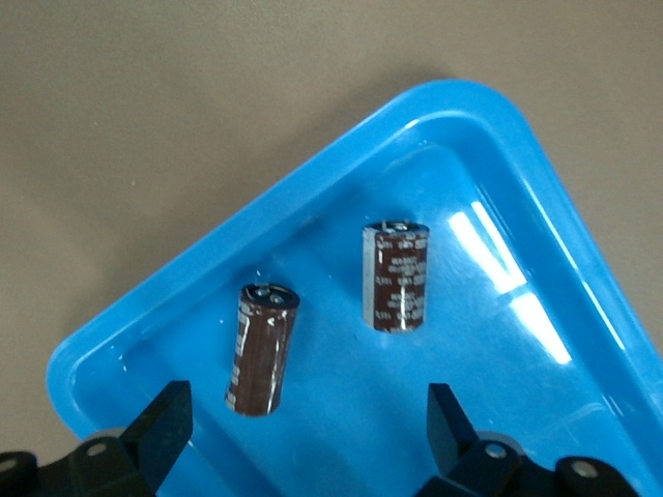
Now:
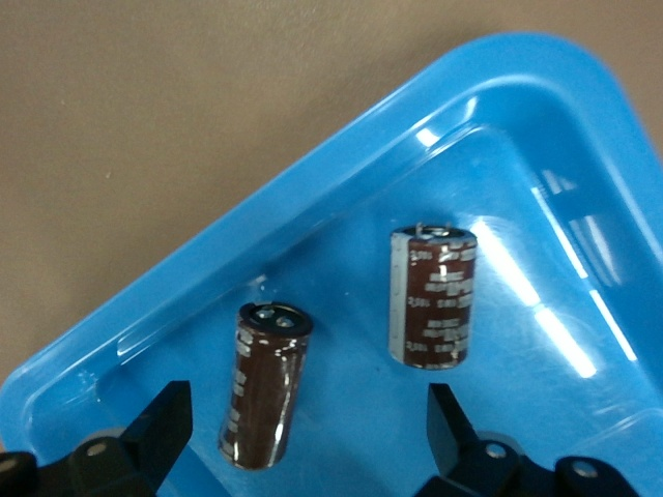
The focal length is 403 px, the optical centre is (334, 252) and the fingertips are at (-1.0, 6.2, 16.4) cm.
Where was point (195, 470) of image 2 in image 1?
[205, 420]
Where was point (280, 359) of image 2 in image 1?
[272, 327]
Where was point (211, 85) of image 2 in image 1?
[218, 110]
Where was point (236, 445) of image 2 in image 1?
[238, 396]
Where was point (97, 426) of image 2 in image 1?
[125, 389]
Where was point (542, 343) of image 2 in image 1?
[485, 314]
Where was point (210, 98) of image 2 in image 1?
[218, 120]
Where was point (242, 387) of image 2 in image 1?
[242, 349]
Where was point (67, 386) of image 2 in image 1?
[102, 356]
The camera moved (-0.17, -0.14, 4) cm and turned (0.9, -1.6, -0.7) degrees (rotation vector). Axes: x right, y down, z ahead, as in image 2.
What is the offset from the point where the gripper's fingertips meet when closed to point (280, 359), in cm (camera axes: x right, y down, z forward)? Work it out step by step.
Same point in image 1: (272, 327)
Lens distortion: small
With the camera's turn undone = (272, 327) rotated by (-0.9, 1.6, 0.7) degrees = (282, 333)
Disparity in y = 333 - 359 = -26 px
Pixels from centre = 333 - 252 = 81 px
Depth = (focal length * move down - pixels from centre * move ahead) / disparity = (403 * (-0.14) - 81 * 4) / (-26) = (-56.42 - 324) / (-26) = -380.42 / (-26) = 14.6 cm
Right of the camera = (x - centre x) * depth / focal length = (280 - 334) * 14.6 / 403 = -2.0 cm
Down from the camera = (y - centre y) * depth / focal length = (359 - 252) * 14.6 / 403 = 3.9 cm
Offset = (right, down, depth) - fingertips = (-2.0, 3.9, 14.6) - (-1.0, 6.2, 16.4) = (-1.0, -2.3, -1.8) cm
Between the fingers? no
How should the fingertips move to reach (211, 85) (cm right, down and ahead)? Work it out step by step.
Same point in image 1: (218, 110)
Lens distortion: small
With the camera's turn undone = (218, 110) rotated by (-0.9, 1.6, 0.7) degrees = (232, 117)
Disparity in y = 117 - 85 = 32 px
Pixels from centre = 117 - 252 = -135 px
Depth = (focal length * move down - pixels from centre * move ahead) / disparity = (403 * (-0.14) - (-135) * 4) / 32 = (-56.42 - (-540)) / 32 = 483.58 / 32 = 15.1 cm
Right of the camera = (x - centre x) * depth / focal length = (211 - 334) * 15.1 / 403 = -4.6 cm
Down from the camera = (y - centre y) * depth / focal length = (85 - 252) * 15.1 / 403 = -6.3 cm
Offset = (right, down, depth) - fingertips = (-4.6, -6.3, 15.1) - (-1.0, 6.2, 16.4) = (-3.6, -12.5, -1.3) cm
Between the fingers? no
